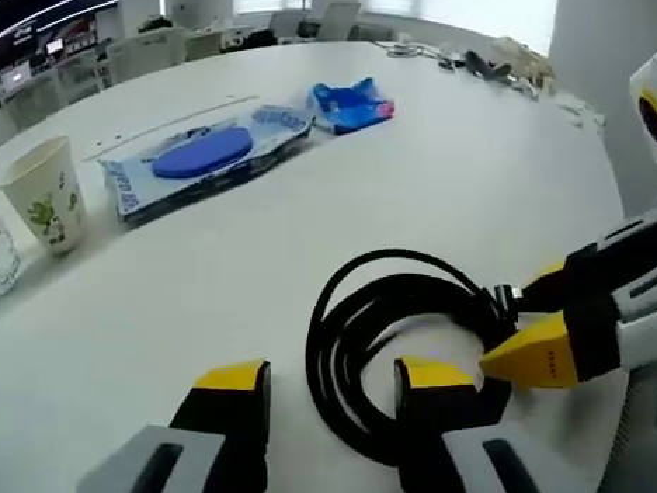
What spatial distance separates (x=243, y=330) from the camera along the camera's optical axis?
150 mm

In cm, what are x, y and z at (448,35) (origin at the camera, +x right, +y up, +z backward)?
(94.0, 161.6, -173.8)

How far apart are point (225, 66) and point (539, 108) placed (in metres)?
0.89

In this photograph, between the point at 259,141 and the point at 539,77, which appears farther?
the point at 539,77

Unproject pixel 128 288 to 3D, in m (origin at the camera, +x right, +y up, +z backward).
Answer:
(-0.130, -0.029, -0.161)

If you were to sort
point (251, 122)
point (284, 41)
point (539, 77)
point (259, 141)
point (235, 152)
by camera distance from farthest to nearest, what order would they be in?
1. point (284, 41)
2. point (539, 77)
3. point (251, 122)
4. point (259, 141)
5. point (235, 152)

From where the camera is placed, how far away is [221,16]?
3.40 m

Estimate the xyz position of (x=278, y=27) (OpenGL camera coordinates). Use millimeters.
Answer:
(-470, 2082, -2246)

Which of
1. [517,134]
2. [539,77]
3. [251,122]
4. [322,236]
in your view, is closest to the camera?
[322,236]

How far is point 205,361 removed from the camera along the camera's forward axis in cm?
13.5

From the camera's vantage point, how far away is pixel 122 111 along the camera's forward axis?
0.42 meters

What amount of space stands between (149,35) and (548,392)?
210.6 centimetres

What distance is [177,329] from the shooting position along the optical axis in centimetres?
14.6

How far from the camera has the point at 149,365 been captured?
0.13m

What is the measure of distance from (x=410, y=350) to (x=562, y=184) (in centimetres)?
33.2

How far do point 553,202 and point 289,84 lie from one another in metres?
0.47

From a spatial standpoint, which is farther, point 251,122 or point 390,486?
point 251,122

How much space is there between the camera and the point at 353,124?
34.0cm

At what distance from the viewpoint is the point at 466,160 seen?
11.99 inches

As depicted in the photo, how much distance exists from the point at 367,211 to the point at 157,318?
165 millimetres

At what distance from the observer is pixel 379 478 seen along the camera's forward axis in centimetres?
9.9

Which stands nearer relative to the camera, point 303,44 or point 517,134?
point 517,134

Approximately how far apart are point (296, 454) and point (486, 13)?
2514 mm
